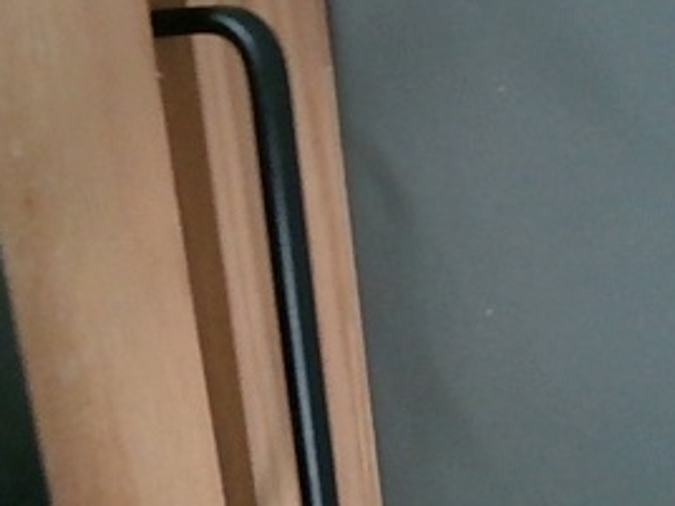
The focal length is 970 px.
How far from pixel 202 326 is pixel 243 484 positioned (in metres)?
0.05

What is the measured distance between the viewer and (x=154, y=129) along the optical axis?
0.696ft

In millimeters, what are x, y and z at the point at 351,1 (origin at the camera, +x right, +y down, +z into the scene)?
(6, -96, 369)

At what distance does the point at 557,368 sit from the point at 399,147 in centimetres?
10.8

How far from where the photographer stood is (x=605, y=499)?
15.32 inches

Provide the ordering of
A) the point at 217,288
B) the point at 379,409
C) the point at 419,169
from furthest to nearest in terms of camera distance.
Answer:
the point at 379,409 → the point at 419,169 → the point at 217,288

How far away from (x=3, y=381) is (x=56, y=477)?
60 millimetres

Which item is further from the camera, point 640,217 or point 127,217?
point 640,217

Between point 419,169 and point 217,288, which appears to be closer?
point 217,288

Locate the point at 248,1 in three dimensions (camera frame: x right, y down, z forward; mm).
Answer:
(-28, -79, 305)

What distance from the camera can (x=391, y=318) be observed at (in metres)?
0.40

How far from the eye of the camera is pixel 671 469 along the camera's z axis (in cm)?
37.6

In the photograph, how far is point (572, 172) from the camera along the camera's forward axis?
35.7 centimetres

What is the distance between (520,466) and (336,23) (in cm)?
19.4

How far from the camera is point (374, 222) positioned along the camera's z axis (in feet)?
1.29

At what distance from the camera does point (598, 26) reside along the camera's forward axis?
33.9 centimetres

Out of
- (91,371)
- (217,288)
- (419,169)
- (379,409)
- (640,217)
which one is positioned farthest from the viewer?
(379,409)

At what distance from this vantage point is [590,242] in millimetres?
362

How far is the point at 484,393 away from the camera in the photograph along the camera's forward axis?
39.5 cm

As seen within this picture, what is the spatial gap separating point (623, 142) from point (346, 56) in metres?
0.11

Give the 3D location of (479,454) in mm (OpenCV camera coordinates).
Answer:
(60, 84, 404)

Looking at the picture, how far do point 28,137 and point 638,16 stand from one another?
23.3 centimetres

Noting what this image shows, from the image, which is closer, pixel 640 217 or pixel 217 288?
pixel 217 288
